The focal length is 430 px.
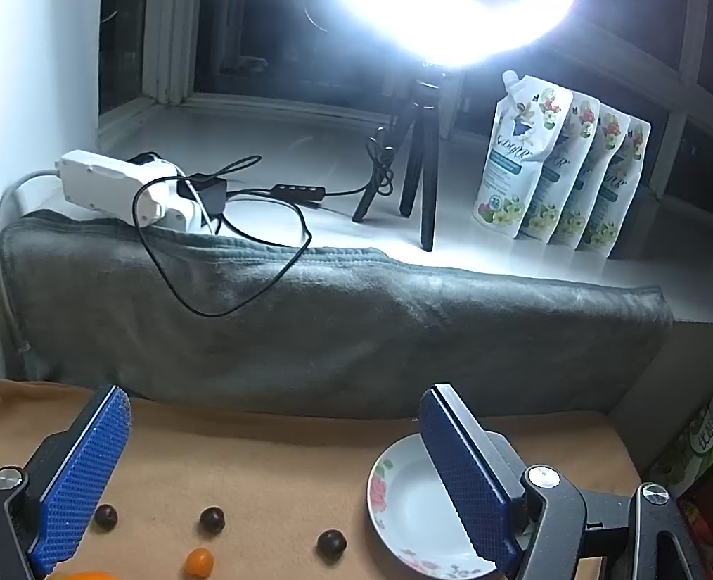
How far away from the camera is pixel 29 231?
327 mm

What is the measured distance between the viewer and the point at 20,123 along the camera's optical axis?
1.082 ft

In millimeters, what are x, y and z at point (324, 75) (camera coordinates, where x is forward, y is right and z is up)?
(1002, -66, 550)

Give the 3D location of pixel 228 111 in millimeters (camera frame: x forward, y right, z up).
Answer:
(920, -293, 427)

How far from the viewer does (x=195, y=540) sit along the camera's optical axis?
0.327 meters

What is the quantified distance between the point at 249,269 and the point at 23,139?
0.998 ft

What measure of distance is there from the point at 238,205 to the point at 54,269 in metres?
0.228

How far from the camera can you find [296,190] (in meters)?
0.523

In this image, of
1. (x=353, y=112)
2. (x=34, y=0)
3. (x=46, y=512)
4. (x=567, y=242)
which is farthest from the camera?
(x=353, y=112)

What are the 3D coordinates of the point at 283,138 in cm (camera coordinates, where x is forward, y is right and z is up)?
(78.6, -13.7, 29.6)

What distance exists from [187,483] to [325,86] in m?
0.972

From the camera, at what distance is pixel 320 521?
14.86 inches

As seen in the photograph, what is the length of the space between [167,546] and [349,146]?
0.748 meters

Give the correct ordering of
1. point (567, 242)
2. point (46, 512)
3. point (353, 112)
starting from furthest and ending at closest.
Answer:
1. point (353, 112)
2. point (567, 242)
3. point (46, 512)

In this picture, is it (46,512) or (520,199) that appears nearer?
(46,512)

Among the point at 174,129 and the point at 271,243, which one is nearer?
the point at 271,243

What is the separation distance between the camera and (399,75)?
1.024 meters

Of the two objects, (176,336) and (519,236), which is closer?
(176,336)

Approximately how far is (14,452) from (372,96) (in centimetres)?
108.1

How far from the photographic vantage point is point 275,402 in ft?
1.401

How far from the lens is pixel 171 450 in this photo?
397mm

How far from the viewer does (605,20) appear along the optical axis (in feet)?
3.085

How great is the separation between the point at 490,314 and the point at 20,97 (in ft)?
1.817
